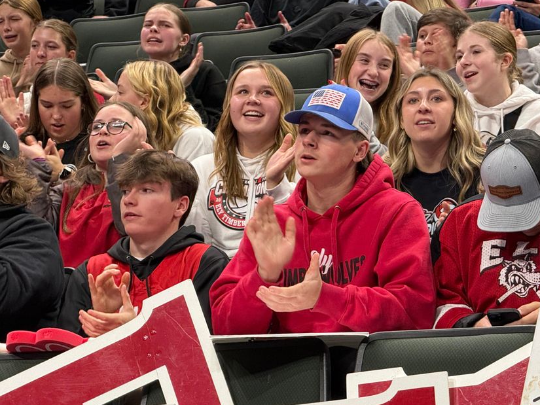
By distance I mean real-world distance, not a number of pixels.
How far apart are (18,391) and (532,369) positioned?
1.32 metres

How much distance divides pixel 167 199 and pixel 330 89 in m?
0.63

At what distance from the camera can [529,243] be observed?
5558mm

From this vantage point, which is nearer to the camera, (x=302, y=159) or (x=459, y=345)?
(x=459, y=345)

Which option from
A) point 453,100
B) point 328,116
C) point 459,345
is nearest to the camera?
point 459,345

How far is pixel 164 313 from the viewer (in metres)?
5.07

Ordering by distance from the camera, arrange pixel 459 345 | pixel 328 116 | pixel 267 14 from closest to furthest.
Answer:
pixel 459 345
pixel 328 116
pixel 267 14

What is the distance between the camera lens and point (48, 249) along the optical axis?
20.4ft

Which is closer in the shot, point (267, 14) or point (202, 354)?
point (202, 354)

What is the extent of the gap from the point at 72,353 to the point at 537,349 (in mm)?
1196

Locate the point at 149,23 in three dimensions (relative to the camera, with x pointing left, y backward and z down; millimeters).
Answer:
(581, -10325, -865)

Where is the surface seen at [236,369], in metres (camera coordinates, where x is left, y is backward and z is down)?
(0.08, -5.16, 0.40)

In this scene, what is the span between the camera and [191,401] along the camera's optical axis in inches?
196

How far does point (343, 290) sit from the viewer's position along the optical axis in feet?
17.1

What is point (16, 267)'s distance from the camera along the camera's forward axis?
599 centimetres

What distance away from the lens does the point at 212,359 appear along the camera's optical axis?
5008 mm

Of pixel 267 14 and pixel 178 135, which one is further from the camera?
pixel 267 14

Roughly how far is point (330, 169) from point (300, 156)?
89 millimetres

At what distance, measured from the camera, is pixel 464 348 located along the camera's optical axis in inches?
192

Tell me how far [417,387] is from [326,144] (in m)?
1.40

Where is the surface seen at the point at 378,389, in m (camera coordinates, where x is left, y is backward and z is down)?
(-0.24, -4.70, 0.41)

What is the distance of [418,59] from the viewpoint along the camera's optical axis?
893 centimetres

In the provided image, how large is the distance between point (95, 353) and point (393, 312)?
0.75 m
